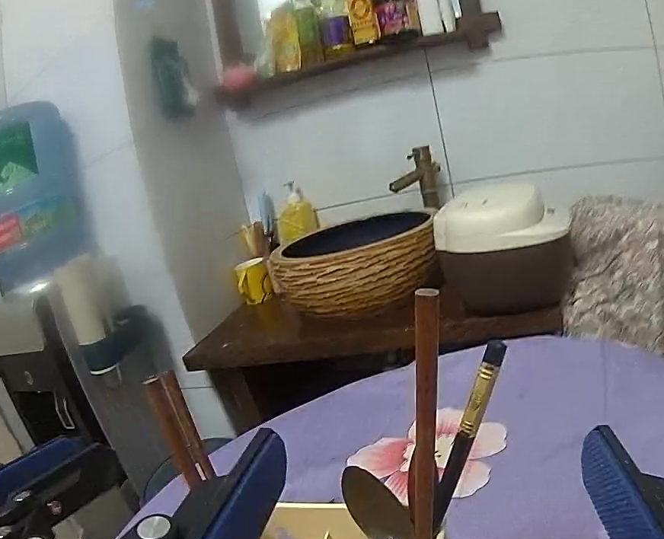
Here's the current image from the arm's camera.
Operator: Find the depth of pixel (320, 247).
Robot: The camera depth at pixel (320, 247) is 1.132 m.
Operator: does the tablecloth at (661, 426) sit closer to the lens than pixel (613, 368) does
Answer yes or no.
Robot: Yes.
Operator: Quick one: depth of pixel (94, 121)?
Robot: In this image, the depth of pixel (94, 121) is roughly 0.967 m.
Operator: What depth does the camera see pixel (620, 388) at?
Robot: Pixel (620, 388) appears at a camera distance of 0.433 m.
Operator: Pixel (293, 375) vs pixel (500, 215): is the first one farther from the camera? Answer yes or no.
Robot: Yes.
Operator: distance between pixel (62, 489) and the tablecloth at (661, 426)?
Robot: From pixel (62, 489) to the tablecloth at (661, 426) it is 0.482 m.
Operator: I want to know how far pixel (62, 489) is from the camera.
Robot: Pixel (62, 489) appears at a camera distance of 0.139 m.
